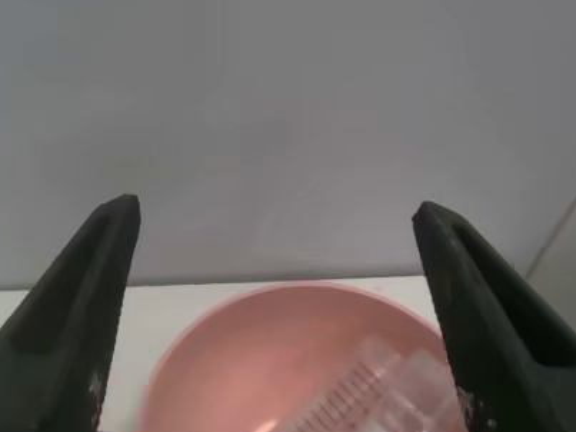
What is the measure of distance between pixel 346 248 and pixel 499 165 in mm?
102

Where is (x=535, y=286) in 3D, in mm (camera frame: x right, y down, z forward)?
(182, 53, 362)

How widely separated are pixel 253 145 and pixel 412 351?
0.131m

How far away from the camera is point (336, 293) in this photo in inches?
9.26

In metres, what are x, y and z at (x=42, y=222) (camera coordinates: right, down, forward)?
(-0.151, 0.004, 0.269)

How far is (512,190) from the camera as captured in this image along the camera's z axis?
11.82 inches

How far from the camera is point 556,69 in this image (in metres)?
0.244

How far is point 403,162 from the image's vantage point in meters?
0.272

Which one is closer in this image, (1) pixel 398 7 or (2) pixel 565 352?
(2) pixel 565 352

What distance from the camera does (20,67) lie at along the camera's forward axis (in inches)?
8.04

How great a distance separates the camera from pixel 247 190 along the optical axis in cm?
27.2

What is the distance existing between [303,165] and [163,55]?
9.6 cm

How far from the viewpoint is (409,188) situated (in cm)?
28.7

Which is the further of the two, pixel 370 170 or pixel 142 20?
pixel 370 170

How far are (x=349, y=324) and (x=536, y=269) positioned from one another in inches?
7.41

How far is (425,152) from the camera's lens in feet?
0.884

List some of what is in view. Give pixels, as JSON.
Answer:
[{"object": "clear emptied tube", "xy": [355, 409]}]
